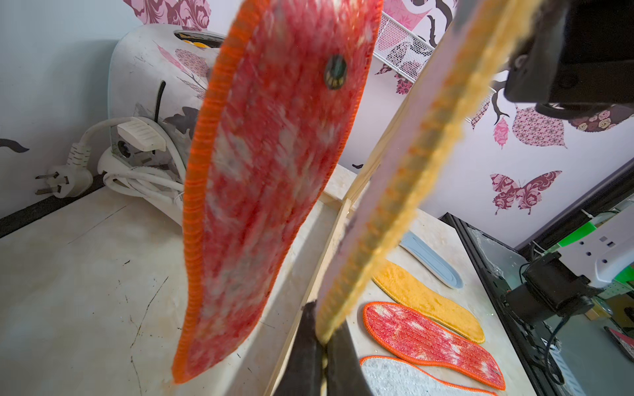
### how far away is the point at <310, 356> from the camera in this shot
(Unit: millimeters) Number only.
64

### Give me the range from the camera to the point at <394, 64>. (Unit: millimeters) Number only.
581

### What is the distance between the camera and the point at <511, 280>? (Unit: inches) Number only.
23.2

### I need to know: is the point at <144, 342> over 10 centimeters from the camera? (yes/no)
yes

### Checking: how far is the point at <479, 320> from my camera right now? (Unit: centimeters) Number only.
42.8

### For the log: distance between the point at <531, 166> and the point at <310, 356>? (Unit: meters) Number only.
0.863

